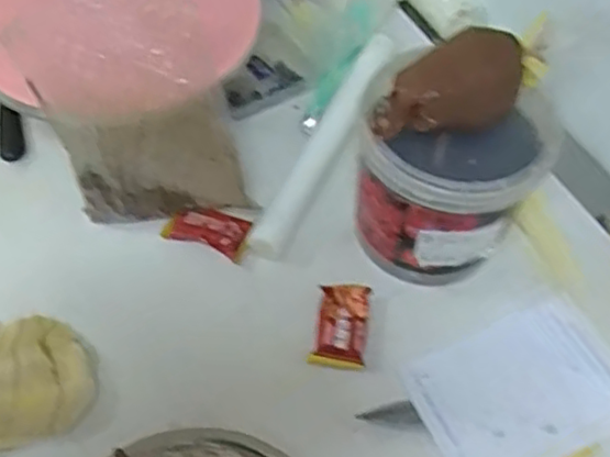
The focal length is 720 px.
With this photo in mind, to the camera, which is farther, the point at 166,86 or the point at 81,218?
the point at 81,218

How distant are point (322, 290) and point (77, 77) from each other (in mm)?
299

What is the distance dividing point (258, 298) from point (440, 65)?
28.0 cm

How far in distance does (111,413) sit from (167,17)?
350mm

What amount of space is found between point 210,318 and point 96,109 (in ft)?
0.745

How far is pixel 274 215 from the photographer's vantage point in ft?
2.411

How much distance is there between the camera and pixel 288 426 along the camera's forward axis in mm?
644

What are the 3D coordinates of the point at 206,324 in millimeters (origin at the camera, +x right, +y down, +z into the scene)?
(-97, 94, 699)

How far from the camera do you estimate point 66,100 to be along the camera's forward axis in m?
0.625

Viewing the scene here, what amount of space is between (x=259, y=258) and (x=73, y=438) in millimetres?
244

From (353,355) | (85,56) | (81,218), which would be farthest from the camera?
(81,218)

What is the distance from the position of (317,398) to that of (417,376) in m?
0.092

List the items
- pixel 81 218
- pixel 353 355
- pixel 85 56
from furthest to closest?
pixel 81 218
pixel 353 355
pixel 85 56

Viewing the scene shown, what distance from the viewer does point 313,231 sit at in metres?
0.736

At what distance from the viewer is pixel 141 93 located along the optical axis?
0.623m

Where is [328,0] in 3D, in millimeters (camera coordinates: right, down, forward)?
(31, -306, 965)

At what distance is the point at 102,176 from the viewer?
685mm

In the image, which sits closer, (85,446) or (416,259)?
(85,446)

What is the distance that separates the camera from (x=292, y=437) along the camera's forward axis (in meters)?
0.637

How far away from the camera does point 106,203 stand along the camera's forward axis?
2.320 feet

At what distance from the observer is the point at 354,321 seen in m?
0.678

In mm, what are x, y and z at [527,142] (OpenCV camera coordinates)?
(186, -72, 612)

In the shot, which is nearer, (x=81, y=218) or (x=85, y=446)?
(x=85, y=446)
